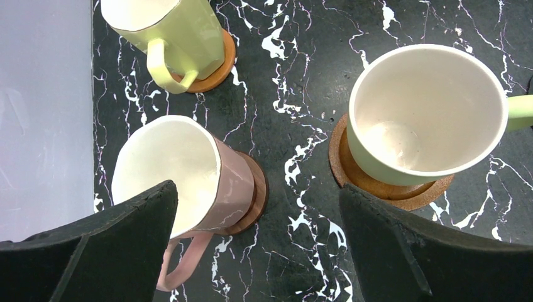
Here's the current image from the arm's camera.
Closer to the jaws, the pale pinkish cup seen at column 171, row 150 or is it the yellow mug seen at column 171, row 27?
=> pale pinkish cup
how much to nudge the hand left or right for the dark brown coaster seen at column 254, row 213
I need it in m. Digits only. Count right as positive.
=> -0.005
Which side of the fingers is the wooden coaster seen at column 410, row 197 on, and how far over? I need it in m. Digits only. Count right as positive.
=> 0.132
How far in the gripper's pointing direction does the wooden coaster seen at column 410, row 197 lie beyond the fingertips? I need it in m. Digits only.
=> 0.039
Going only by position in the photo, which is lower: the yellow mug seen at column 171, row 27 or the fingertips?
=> the fingertips
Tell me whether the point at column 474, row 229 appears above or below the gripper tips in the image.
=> below
